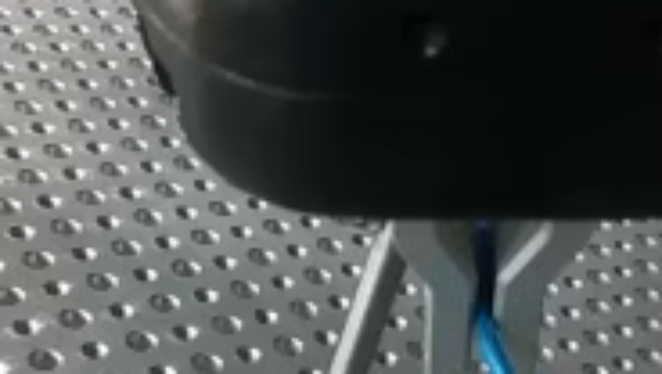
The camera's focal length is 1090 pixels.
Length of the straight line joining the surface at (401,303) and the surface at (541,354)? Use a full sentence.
From the surface at (401,303) to the surface at (541,354) it is 0.052 metres.
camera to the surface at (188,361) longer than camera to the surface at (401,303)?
No
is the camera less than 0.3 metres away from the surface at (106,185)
No
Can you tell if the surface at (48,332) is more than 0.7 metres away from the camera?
No
